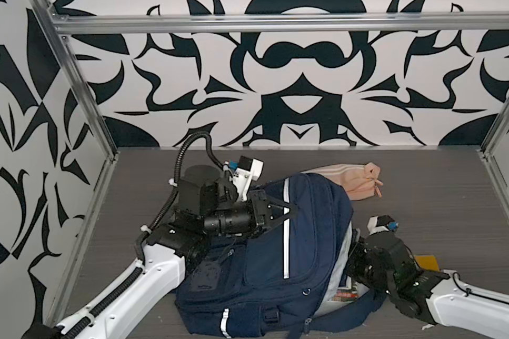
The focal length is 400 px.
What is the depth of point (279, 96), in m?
1.166
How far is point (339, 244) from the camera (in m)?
0.749
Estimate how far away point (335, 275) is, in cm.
76.1
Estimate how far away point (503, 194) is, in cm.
120.0
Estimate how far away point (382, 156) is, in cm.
127.1
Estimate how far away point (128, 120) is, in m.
1.207
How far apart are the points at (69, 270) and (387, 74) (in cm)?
100.2
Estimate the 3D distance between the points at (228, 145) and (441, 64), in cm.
66.6
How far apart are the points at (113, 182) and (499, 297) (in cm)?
104.8
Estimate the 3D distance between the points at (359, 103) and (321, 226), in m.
0.544
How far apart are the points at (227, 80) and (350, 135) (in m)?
0.419
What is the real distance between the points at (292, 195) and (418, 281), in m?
0.278
